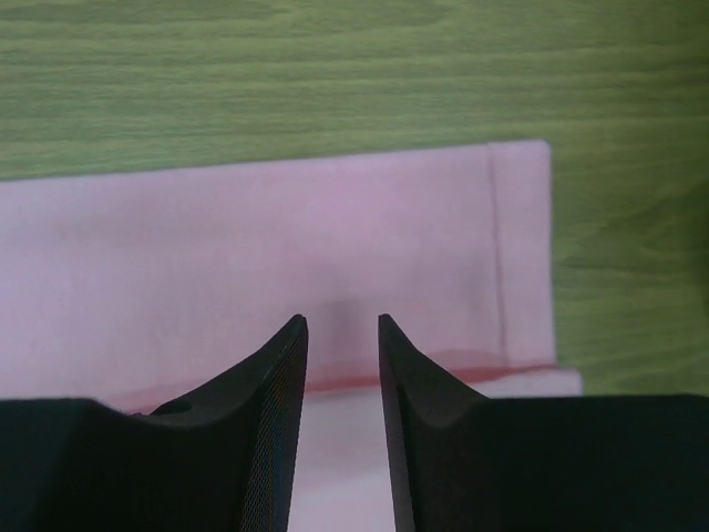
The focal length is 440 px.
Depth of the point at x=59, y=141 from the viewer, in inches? The depth is 6.5 in.
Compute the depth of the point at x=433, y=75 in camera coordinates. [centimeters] 17.7 cm.
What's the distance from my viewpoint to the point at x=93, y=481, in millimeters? Close to 37 mm.
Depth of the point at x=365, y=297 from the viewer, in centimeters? Looks like 18.2 cm.
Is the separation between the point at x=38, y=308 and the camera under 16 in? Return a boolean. true
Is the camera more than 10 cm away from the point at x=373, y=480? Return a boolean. true
